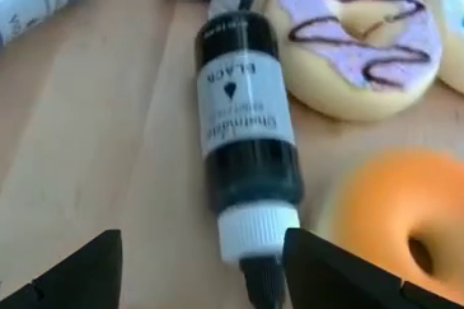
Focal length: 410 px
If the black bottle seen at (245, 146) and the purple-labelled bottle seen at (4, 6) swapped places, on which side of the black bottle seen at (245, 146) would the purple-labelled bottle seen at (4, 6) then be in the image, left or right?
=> right
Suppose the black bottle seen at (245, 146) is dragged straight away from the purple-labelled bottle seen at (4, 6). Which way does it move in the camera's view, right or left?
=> right
